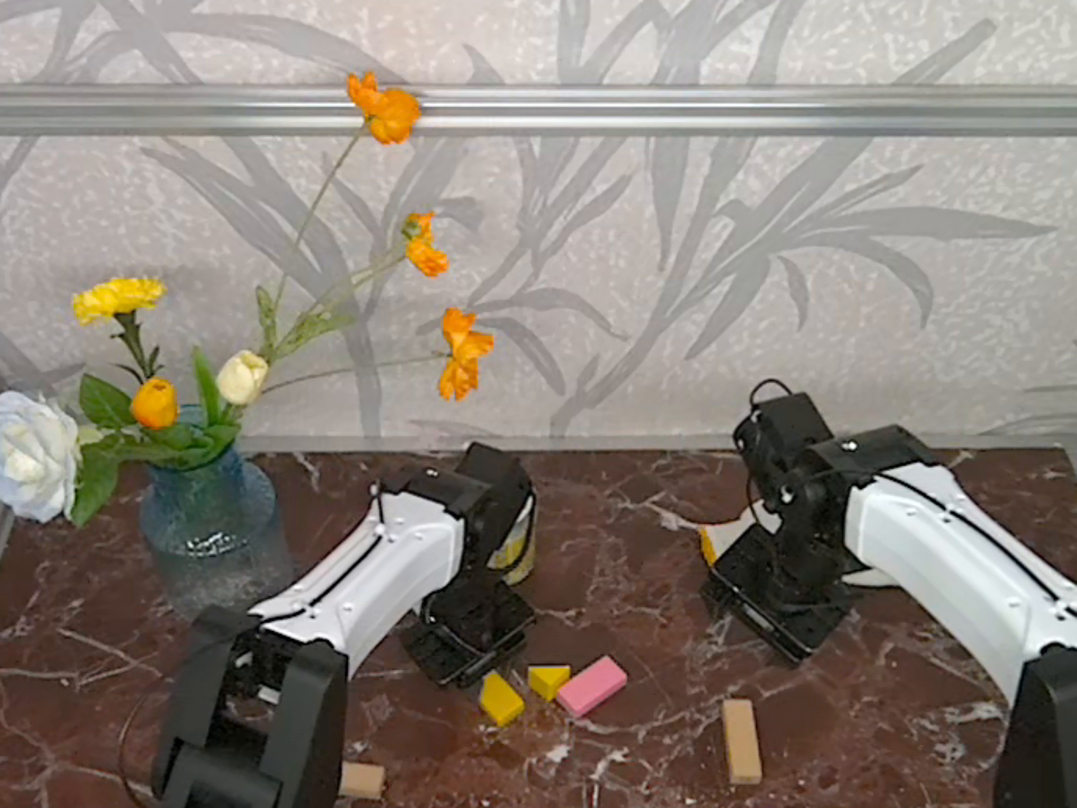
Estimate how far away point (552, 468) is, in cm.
122.6
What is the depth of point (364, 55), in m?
0.95
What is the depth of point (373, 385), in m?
1.22
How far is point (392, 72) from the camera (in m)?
0.96
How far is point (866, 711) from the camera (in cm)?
103.3
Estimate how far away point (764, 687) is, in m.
1.05
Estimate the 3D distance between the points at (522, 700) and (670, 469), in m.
0.33
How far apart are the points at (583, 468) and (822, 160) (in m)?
0.38
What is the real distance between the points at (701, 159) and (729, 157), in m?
0.03
